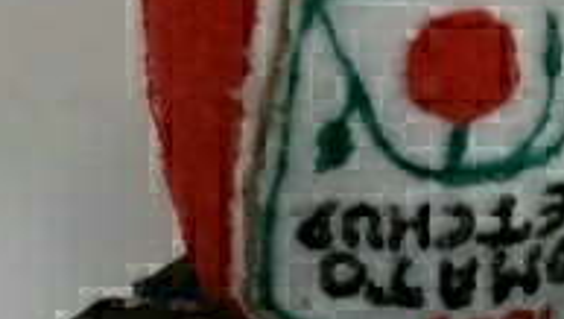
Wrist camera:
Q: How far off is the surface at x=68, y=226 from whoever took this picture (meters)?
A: Approximately 0.217 meters
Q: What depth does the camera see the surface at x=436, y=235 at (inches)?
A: Approximately 5.0 inches
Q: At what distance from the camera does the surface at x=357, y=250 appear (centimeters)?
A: Approximately 12.7 centimeters
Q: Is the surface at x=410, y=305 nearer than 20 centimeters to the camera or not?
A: Yes
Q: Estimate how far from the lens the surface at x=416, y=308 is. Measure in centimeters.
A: Approximately 13.0 centimeters
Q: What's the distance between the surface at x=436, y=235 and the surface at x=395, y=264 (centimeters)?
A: Approximately 0.7 centimeters
